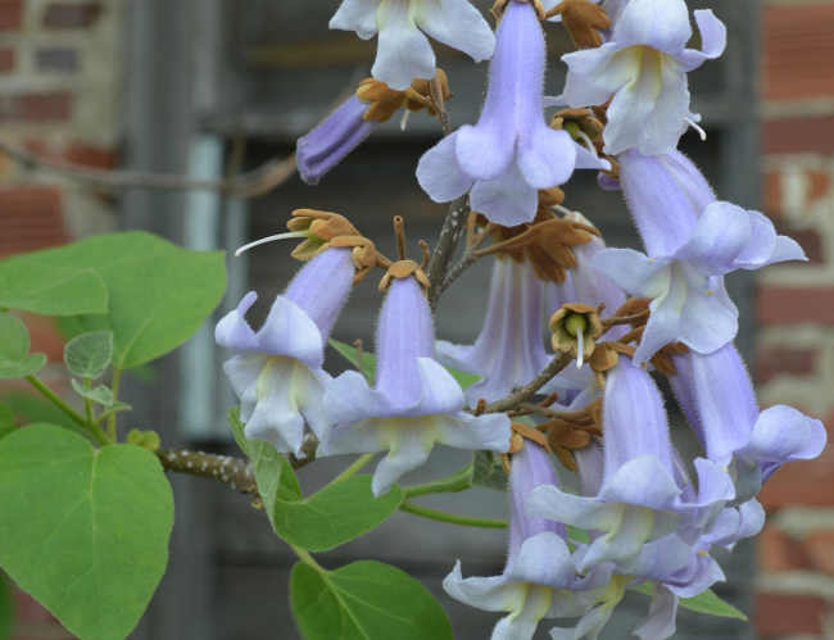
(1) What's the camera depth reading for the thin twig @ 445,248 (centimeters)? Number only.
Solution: 45.0
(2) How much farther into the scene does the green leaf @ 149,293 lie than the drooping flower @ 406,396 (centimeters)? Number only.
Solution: 13.8
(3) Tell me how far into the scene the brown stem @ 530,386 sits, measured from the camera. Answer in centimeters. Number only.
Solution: 44.0
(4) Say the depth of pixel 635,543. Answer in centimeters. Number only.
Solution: 39.8
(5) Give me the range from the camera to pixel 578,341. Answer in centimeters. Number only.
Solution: 42.4
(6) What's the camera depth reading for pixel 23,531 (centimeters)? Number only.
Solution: 43.5
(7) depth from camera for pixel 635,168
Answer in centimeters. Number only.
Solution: 43.3
